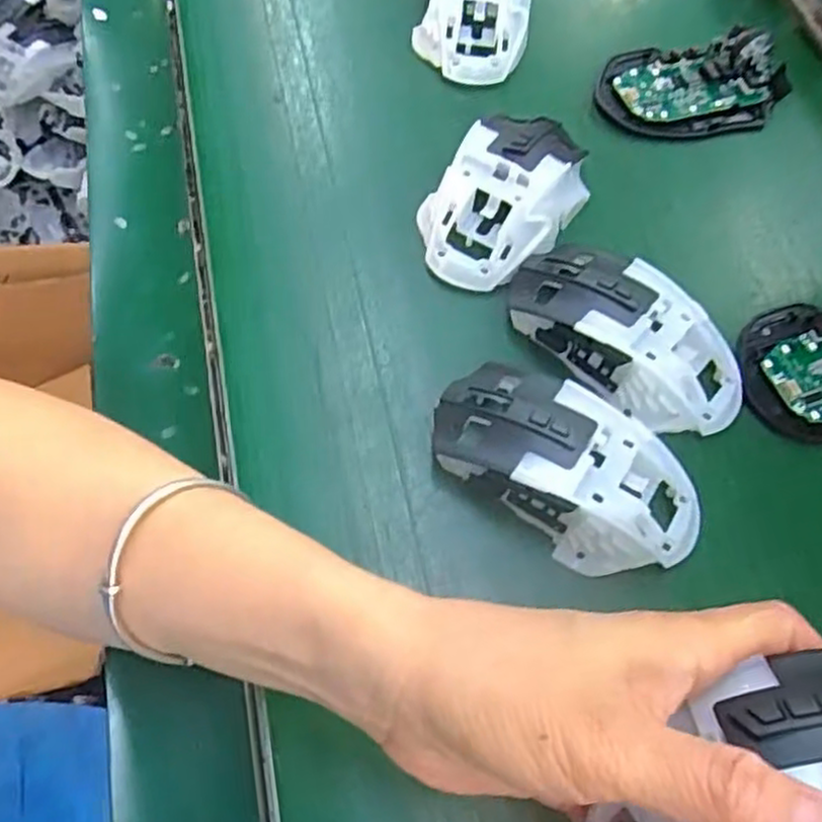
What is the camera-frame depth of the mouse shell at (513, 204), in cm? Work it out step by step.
Edge pixels: (557, 121), (451, 286)
True span across the view ≈ 9.9 cm
Apparent span = √((557 − 451)² + (286 − 121)²) = 196 px
Focal length ≈ 760 px
Distance = focal length × true span / apparent span = 760 × 9.9 / 196 = 38.4 cm
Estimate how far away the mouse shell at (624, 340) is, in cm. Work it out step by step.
Edge pixels: (530, 258), (738, 414)
True span across the view ≈ 11.9 cm
Apparent span = √((738 − 530)² + (414 − 258)²) = 260 px
Distance = focal length × true span / apparent span = 760 × 11.9 / 260 = 34.8 cm
